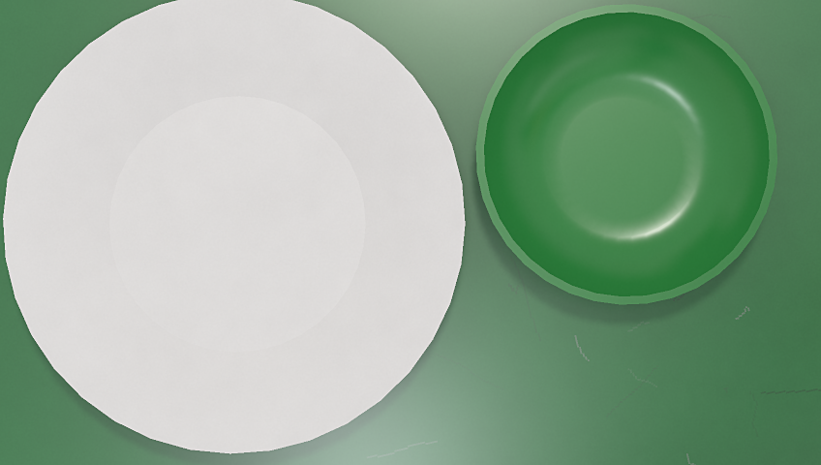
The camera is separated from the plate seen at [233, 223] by 29 inches.
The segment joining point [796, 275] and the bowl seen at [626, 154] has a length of 3 inches.
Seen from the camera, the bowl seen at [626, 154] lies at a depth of 29 inches.
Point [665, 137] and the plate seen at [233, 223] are 7 inches apart.
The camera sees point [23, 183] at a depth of 28 inches.
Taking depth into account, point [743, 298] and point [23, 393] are 11 inches apart.
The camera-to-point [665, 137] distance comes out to 29 inches.
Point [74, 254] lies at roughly 28 inches from the camera.
